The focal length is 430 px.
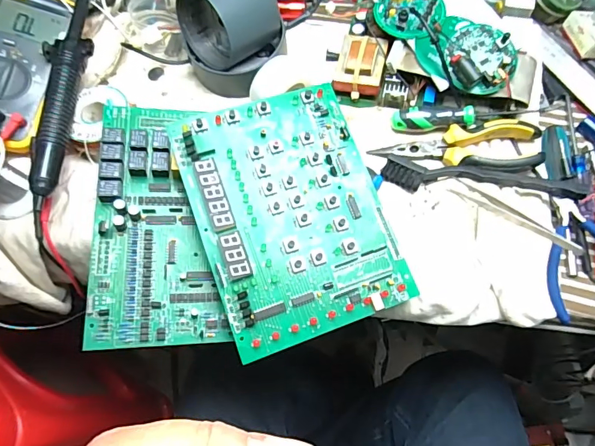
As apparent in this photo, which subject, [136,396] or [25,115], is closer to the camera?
[25,115]

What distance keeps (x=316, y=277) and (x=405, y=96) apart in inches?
8.31

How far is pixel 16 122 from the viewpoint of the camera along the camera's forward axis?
428mm

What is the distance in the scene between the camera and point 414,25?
42.9 centimetres

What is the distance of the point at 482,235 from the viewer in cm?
38.5

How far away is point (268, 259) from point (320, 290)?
0.051 meters

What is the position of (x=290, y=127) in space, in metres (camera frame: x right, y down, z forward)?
(-0.006, -0.088, 0.399)

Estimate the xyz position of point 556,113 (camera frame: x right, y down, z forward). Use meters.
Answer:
(0.276, -0.117, 0.454)

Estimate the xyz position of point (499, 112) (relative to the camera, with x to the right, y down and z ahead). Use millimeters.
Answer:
(202, -111, 428)

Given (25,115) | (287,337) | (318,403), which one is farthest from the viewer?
(318,403)

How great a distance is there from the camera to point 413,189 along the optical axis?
0.407m

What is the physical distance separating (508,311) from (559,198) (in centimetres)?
11.9

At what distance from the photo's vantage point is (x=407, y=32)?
42.9 centimetres

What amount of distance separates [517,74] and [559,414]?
27.99 inches

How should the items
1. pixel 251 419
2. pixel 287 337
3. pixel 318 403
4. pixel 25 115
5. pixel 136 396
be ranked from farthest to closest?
pixel 136 396, pixel 318 403, pixel 251 419, pixel 25 115, pixel 287 337

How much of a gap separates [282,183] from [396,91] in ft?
0.528

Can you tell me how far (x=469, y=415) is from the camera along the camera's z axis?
517 millimetres

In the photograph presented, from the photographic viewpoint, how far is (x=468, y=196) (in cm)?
40.2

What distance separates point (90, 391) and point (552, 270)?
80.8 cm

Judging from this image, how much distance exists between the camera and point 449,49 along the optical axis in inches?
16.30

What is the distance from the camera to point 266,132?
39.5 centimetres

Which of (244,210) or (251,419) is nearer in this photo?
(244,210)

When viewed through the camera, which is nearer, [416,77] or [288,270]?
[288,270]
